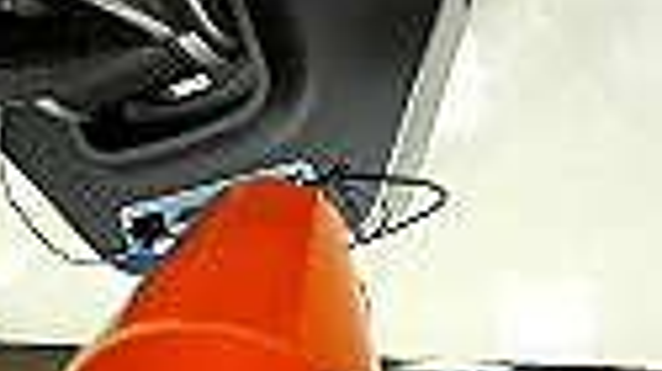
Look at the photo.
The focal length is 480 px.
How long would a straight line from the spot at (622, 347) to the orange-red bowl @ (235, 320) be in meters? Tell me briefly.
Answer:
Roughly 0.815 meters in a straight line.
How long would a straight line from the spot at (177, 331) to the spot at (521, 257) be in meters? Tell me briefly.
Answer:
Roughly 0.700 meters in a straight line.
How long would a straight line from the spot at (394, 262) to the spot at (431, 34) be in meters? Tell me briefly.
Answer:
Roughly 0.486 meters in a straight line.
